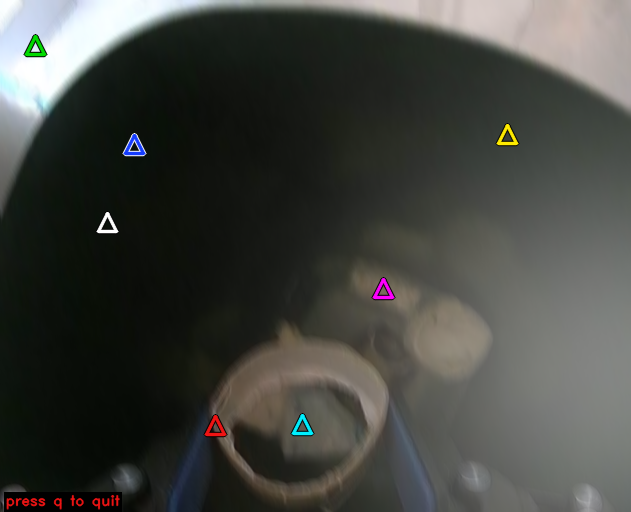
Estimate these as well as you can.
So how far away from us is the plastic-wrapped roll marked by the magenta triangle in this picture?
It's roughly 323 mm from the lens.

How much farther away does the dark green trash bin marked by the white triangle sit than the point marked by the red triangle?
By about 25 mm.

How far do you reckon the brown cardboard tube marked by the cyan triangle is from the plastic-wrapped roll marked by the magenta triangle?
It comes to 129 mm.

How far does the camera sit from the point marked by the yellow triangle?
Depth: 100 mm.

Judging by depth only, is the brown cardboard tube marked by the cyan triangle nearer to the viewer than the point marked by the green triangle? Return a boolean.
true

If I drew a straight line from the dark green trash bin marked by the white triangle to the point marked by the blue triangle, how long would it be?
About 30 mm.

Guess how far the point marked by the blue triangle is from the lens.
121 mm.

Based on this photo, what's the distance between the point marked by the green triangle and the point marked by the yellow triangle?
Looks like 744 mm.

